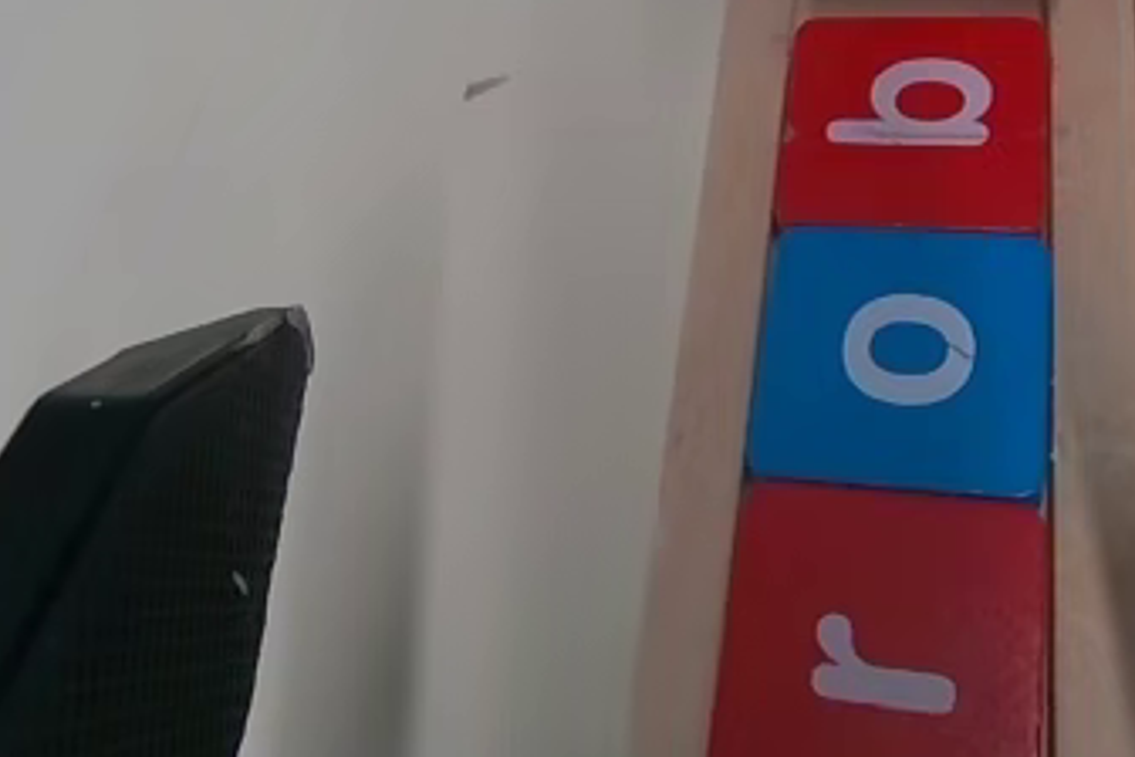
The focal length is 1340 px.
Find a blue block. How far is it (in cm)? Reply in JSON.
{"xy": [903, 356], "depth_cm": 13.1}
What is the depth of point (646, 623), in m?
0.132
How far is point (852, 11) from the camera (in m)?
0.165
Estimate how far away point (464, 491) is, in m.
0.146
